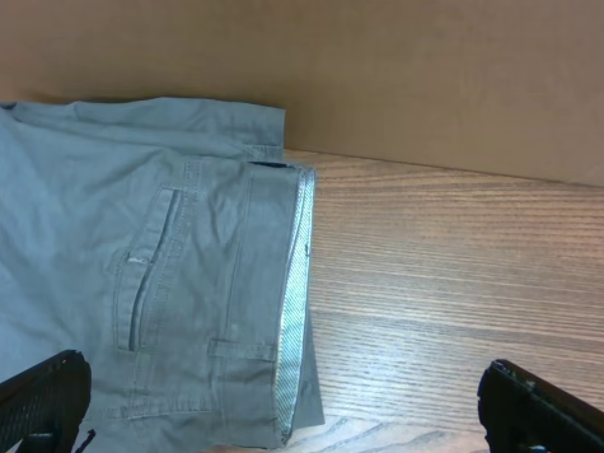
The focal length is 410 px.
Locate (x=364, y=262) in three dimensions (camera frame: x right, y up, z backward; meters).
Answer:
(0.060, -0.036, -0.407)

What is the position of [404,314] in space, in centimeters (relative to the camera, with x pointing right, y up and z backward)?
(9.7, -8.3, -39.2)

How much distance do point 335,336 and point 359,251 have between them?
0.086 metres

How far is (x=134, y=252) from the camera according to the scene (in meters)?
0.316

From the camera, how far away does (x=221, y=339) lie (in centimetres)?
30.0

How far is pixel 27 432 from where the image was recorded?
2.85 inches

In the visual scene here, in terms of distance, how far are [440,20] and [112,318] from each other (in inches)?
11.74

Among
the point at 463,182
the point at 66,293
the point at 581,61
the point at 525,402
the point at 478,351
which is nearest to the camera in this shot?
the point at 525,402

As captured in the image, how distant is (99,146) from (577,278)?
1.503ft

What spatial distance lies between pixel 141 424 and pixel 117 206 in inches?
6.48

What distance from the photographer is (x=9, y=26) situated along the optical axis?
0.292 meters

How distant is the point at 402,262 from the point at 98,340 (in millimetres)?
276

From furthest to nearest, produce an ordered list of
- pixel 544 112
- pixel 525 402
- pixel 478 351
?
1. pixel 478 351
2. pixel 544 112
3. pixel 525 402

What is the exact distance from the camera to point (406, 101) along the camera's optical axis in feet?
1.093

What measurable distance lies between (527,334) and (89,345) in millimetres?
380

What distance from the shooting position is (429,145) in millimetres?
399

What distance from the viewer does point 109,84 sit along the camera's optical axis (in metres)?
0.353

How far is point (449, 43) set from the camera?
0.270 m

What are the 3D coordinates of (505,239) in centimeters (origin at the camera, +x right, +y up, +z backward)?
(20.6, -1.4, -42.4)

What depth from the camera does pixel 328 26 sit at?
26.5cm

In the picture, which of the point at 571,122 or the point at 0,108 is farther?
the point at 571,122

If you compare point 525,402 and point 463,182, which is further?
point 463,182

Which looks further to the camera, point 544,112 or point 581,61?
point 544,112
